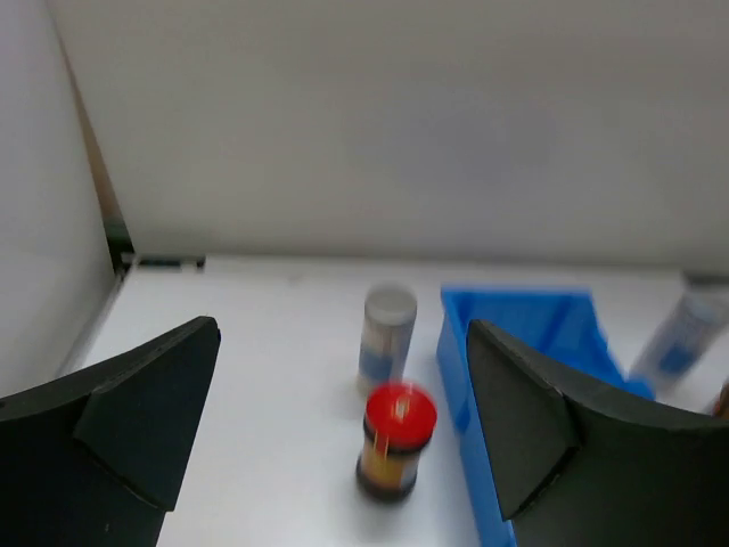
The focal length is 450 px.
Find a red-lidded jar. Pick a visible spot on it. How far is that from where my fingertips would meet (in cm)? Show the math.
Where the fingertips would meet: at (339, 328), depth ≈ 14.9 cm
Red-lidded jar: at (401, 415), depth ≈ 40.5 cm
Ahead = object depth - fingertip depth = 40.5 - 14.9 = 25.6 cm
Right of the fingertips ≈ 4.7 cm
Down from the fingertips ≈ 10.8 cm
Distance = √(ahead² + right² + down²) = √(25.6² + 4.7² + 10.8²) = 28.2 cm
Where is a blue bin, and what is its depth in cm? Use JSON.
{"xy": [553, 321], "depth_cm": 61.7}
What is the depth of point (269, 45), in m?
0.58
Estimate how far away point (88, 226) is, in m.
0.67
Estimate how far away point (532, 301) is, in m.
0.59
